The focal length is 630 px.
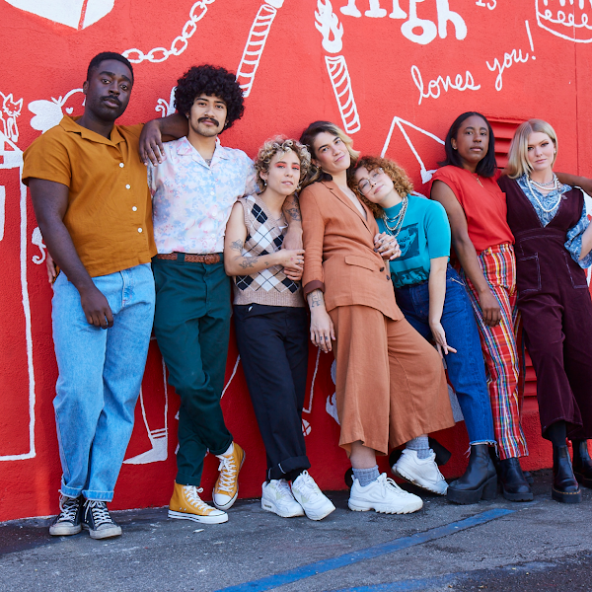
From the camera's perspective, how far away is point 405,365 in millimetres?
3721

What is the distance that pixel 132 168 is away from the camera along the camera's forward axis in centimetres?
326

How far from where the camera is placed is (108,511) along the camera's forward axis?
3.14m

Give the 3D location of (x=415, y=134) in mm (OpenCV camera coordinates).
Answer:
(850, -1144, 4449)

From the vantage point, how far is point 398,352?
3719 millimetres

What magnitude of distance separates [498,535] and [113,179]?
259 cm

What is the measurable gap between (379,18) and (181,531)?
354 cm

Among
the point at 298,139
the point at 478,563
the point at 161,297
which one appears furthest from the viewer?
the point at 298,139

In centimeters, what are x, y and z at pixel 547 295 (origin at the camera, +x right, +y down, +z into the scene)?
(159, 0, 398)

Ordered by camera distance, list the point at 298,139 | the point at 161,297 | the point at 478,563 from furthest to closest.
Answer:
the point at 298,139, the point at 161,297, the point at 478,563

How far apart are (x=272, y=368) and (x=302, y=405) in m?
0.38

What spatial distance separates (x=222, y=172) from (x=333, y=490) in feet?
6.91

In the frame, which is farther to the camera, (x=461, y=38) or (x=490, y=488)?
(x=461, y=38)

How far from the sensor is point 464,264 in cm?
396

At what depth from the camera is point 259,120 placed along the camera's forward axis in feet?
13.1

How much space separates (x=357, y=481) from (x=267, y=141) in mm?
2017

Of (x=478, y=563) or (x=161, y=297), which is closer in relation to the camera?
(x=478, y=563)

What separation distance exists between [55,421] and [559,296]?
3097mm

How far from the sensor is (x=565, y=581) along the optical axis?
2533 millimetres

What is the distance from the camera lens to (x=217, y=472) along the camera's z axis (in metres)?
3.73

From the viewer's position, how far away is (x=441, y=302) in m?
3.79

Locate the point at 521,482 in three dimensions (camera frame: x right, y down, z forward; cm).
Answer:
(134, 111, 372)

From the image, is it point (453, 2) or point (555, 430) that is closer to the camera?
point (555, 430)
